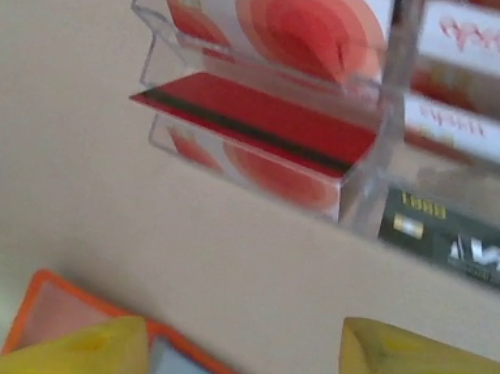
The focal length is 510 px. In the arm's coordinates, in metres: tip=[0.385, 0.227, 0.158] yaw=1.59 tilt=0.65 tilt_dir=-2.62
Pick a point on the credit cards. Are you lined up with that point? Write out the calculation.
Credit cards: at (272, 8)
Going straight down, the gripper lands at: (352, 263)
Gap right in the image ≈ -0.013 m
Gap up in the image ≈ 0.088 m
Image right, in the arm's axes = (cos(yaw), sin(yaw)) = (cos(1.59), sin(1.59)) = (-0.019, 1.000)
Image up, in the arm's axes = (-sin(yaw), cos(yaw)) = (-1.000, -0.019)
Move = gap right × image right + gap up × image up = -0.013 × (-0.019, 1.000) + 0.088 × (-1.000, -0.019) = (-0.088, -0.015) m
Goal = tip + move = (0.385, 0.227) + (-0.088, -0.015) = (0.297, 0.212) m
Distance to move = √((-0.088)² + (-0.015)²) = 0.089 m
Lined up (within 0.02 m)? 0.089 ≥ 0.02, so no
